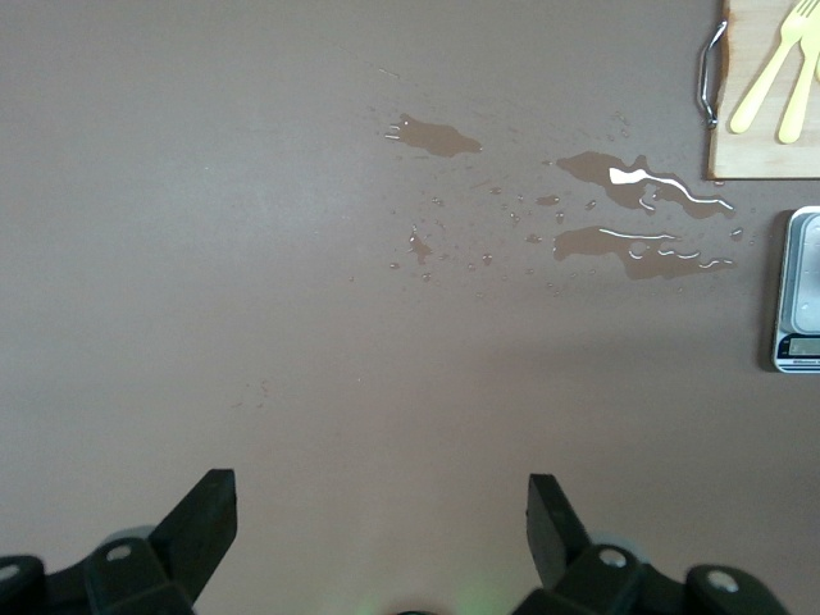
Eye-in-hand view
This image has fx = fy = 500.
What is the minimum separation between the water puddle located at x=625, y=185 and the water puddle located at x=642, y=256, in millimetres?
23
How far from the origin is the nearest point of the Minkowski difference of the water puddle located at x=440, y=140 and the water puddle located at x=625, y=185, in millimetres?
94
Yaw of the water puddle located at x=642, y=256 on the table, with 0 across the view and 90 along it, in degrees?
6
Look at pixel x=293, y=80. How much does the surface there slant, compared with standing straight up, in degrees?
90
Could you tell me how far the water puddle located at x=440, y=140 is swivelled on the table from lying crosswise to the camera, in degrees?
15
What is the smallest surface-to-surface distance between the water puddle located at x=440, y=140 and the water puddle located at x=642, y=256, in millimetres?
143
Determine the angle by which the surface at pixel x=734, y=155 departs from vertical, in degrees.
86
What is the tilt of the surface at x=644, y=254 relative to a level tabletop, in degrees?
0
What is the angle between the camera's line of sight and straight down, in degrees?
9
